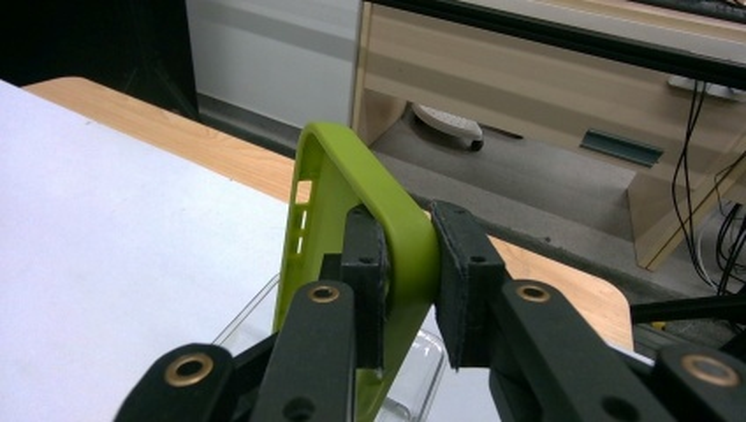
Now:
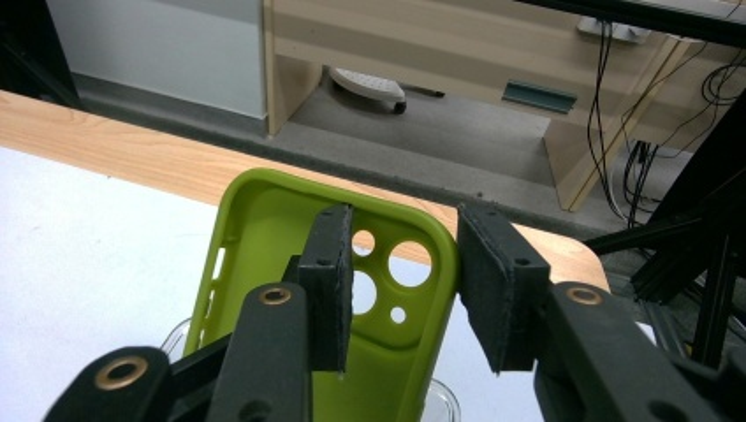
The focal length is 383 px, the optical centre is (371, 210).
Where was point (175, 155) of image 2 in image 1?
[276, 169]
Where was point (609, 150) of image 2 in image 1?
[698, 210]
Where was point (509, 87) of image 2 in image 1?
[588, 135]
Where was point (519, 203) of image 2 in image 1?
[591, 253]
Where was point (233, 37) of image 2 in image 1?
[330, 71]
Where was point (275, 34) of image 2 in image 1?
[366, 71]
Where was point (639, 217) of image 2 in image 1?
[731, 286]
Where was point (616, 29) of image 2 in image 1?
[711, 86]
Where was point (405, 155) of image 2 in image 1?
[475, 192]
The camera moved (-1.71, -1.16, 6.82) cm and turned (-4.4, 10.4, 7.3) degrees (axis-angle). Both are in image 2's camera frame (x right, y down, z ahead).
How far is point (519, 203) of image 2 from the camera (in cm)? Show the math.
In image 1: (591, 253)
Lens distortion: small
Without the rotation = (591, 253) rotated by (4.4, -10.4, -7.3) degrees = (508, 199)
Shift in x = 508 - 519 = -11 px
Pixels from centre = 508 - 371 = 137 px
Depth = (focal length * move right - pixels from centre * move ahead) / shift = (383 * (-1.71) - 137 * 6.82) / (-11) = (-654.93 - 934.34) / (-11) = -1589.27 / (-11) = 144.5 cm
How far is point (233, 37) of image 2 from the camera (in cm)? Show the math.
In image 1: (330, 71)
Lens distortion: small
Without the rotation = (330, 71) rotated by (4.4, -10.4, -7.3) degrees = (234, 41)
Shift in y = 41 - 37 = 4 px, too small to triangulate
Estimated depth: about 126.6 cm
